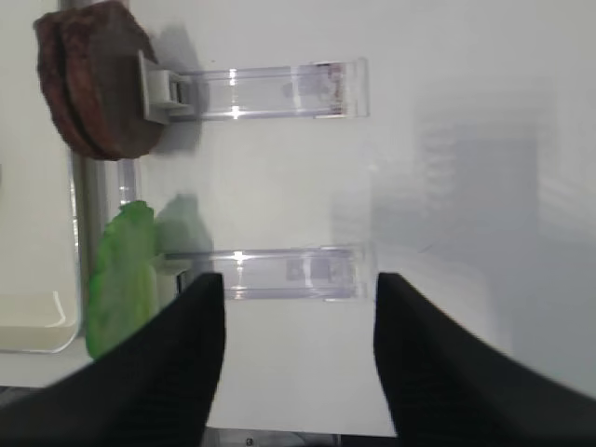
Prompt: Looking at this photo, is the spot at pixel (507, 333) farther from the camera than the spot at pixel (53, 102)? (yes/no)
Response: yes

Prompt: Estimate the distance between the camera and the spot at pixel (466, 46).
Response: 29.4 centimeters.

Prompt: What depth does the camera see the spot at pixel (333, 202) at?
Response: Approximately 31.1 centimeters.

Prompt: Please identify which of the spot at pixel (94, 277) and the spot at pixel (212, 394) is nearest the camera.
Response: Should be the spot at pixel (212, 394).

